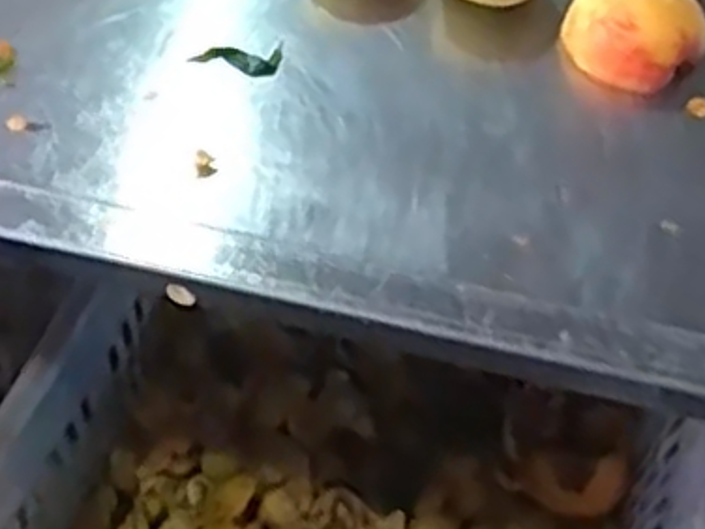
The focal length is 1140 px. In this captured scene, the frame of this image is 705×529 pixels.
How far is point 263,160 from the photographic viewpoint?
0.54 m

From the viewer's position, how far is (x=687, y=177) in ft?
1.82

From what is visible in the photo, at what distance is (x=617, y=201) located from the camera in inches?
21.38

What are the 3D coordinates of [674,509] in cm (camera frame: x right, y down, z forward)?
(16.8, 12.8, 63.2)

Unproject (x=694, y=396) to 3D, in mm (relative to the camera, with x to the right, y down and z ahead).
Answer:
(121, 46, 425)

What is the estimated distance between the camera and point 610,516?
77.5cm

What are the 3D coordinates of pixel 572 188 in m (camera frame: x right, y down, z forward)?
(0.103, -0.037, 0.548)

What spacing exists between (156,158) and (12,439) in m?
0.17

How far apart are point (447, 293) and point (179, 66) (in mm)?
214

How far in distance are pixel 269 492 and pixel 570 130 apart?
31.9 centimetres

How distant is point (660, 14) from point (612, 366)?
0.22 meters

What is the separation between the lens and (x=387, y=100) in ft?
1.87

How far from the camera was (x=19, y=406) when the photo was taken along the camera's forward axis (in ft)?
1.92

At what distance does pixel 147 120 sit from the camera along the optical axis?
0.55m

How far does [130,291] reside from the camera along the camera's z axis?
680mm

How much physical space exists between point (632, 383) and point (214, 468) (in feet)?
1.28

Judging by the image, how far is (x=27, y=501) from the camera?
2.063 ft

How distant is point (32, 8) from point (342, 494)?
0.36 m
